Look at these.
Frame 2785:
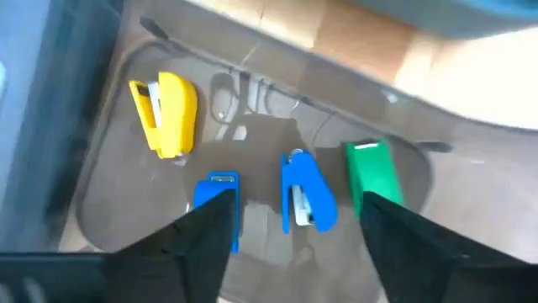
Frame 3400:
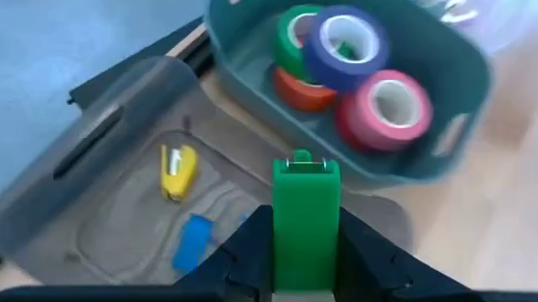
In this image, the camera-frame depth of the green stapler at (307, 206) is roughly nine centimetres.
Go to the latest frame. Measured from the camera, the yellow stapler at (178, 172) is twenty-five centimetres away.
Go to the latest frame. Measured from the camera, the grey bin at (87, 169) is twenty-four centimetres away.
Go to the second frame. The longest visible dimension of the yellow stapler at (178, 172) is four centimetres.
